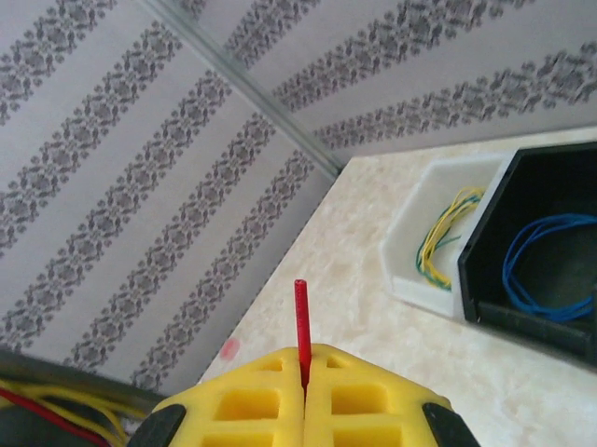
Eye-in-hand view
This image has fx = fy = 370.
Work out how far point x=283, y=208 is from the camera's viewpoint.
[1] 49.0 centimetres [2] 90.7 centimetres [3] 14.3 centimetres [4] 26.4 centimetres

2

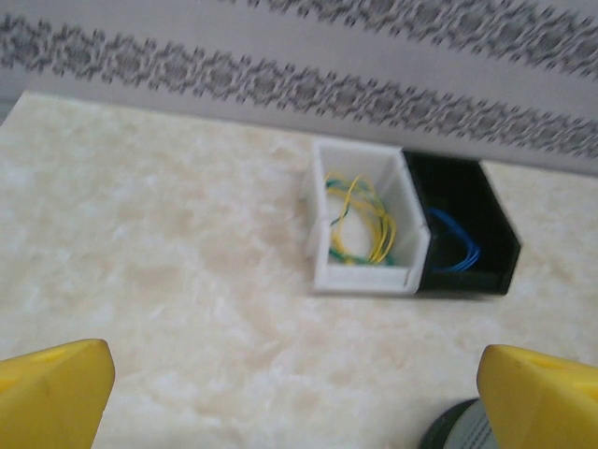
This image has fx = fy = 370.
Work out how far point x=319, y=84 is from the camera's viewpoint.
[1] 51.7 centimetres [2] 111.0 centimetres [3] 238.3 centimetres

1

